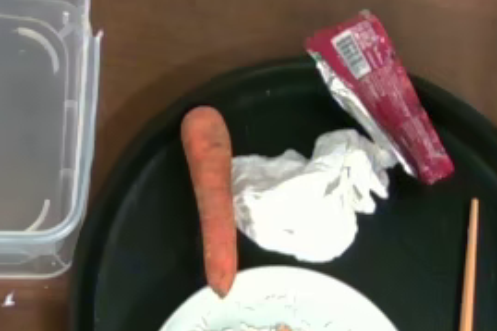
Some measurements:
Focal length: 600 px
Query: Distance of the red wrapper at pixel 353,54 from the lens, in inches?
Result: 16.4
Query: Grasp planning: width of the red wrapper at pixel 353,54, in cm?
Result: 4.5
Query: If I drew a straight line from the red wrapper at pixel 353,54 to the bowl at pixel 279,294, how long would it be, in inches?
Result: 6.9
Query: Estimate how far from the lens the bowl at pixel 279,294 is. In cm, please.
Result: 38.6
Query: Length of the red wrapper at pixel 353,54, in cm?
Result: 12.8
